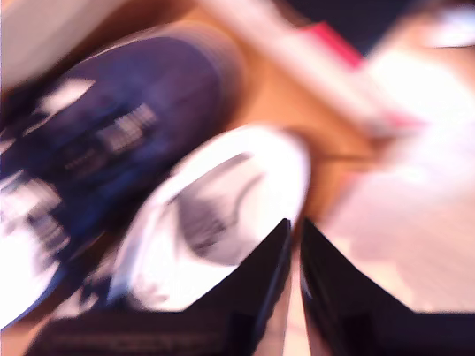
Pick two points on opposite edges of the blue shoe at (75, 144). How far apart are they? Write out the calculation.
Actual size ≈ 9.4 cm
Edges: (36, 103), (130, 200)
Size in the image = √((130 - 36)² + (200 - 103)²) = 135 px
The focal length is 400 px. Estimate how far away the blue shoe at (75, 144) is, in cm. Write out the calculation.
Depth = focal length · actual size / size in the image = 400 · 9.4 / 135 = 27.9 cm
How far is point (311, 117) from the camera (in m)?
0.329
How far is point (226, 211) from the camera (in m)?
0.298
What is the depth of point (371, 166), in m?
0.328
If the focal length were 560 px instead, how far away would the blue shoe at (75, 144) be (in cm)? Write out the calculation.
Depth = focal length · actual size / size in the image = 560 · 9.4 / 135 = 39.0 cm
